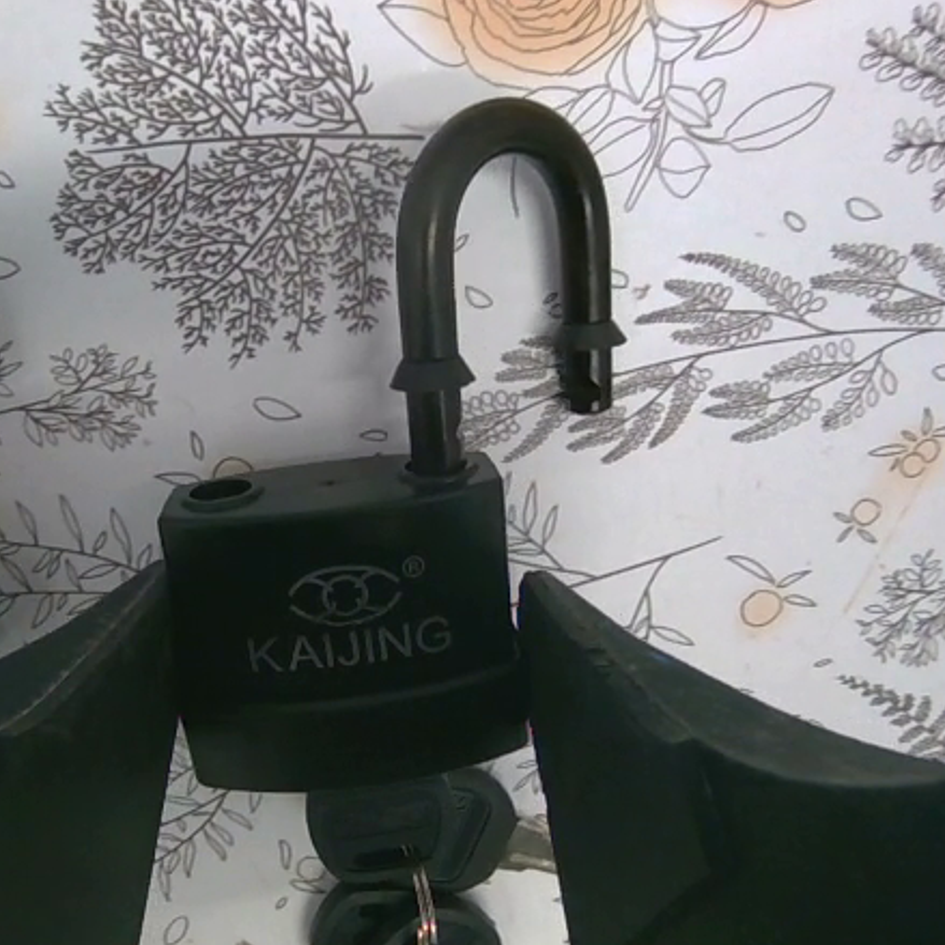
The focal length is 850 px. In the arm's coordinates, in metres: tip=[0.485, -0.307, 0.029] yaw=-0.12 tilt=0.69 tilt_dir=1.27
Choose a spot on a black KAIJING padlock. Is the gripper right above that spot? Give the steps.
Black KAIJING padlock: at (347, 640)
Spot straight below the gripper: (354, 587)
Error right in the picture ≈ -0.004 m
Error up in the picture ≈ 0.000 m
Picture right, in the arm's axes = (cos(yaw), sin(yaw)) = (cos(-0.12), sin(-0.12)) = (0.993, -0.120)
Picture up, in the arm's axes = (-sin(yaw), cos(yaw)) = (0.120, 0.993)
Move = error right × picture right + error up × picture up = -0.004 × (0.993, -0.120) + 0.000 × (0.120, 0.993) = (-0.004, 0.000) m
Goal = tip + move = (0.485, -0.307) + (-0.004, 0.000) = (0.481, -0.307) m
Length of the move = √((-0.004)² + 0.000²) = 0.004 m
Lined up (within 0.02 m)? 0.004 < 0.02, so yes
